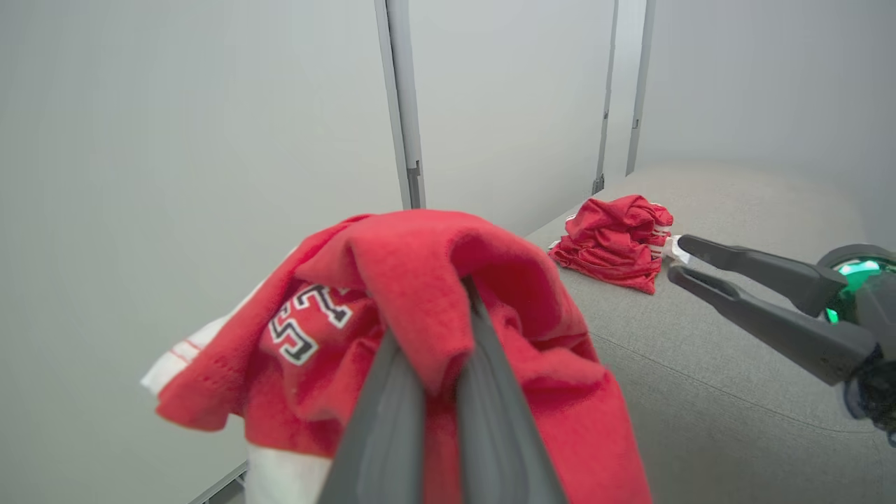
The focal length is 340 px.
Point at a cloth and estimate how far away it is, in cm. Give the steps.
Position in the image: (611, 243)
Edges: (599, 279), (622, 197)
Apparent span = √((622 - 599)² + (279 - 197)²) = 85 px
Physical span ≈ 12.8 cm
Depth = focal length × physical span / apparent span = 340 × 12.8 / 85 = 51.2 cm
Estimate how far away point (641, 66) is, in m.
1.236
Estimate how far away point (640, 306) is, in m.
0.462
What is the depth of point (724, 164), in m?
1.038
